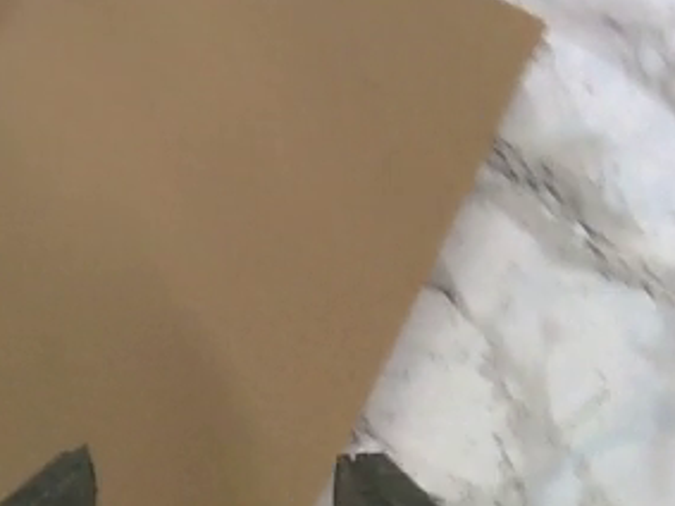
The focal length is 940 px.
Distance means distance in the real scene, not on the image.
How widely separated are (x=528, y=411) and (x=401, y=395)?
3.8 cm

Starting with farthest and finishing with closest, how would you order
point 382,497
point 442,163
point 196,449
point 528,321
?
1. point 528,321
2. point 442,163
3. point 196,449
4. point 382,497

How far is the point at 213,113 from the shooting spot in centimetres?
25.1

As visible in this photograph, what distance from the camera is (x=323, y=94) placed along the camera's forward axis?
25.6 cm

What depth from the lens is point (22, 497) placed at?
0.114m

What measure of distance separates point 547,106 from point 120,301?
0.478ft

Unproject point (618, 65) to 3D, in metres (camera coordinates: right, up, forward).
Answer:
(0.086, 0.057, 0.305)

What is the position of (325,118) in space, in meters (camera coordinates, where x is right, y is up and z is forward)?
(-0.004, 0.035, 0.255)

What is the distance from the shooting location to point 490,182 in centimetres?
29.2

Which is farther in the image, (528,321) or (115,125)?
(528,321)

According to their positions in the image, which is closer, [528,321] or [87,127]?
[87,127]

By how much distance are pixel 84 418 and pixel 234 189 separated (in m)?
0.071

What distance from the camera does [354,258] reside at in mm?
249

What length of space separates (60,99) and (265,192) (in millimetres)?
59

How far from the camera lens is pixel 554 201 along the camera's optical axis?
11.56 inches

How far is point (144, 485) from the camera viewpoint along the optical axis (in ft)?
0.754

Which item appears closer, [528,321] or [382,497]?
[382,497]

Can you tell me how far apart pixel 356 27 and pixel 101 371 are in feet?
0.375

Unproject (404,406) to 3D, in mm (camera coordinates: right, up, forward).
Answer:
(19, -45, 275)

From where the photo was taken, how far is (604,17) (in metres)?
0.308

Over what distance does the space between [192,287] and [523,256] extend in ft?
0.344

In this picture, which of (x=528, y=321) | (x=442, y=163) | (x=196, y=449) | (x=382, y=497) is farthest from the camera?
(x=528, y=321)

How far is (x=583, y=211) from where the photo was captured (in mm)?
294
